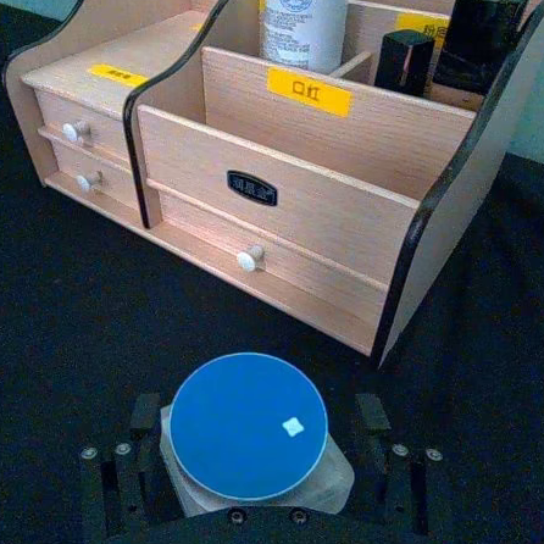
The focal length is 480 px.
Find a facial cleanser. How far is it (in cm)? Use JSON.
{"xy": [305, 6], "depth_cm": 23.9}
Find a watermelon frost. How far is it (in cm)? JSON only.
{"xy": [249, 426], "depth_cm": 15.9}
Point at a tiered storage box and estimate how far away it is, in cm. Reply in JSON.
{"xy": [311, 198], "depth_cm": 21.9}
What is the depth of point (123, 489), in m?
0.122
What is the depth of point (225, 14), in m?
0.288
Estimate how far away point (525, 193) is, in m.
0.335
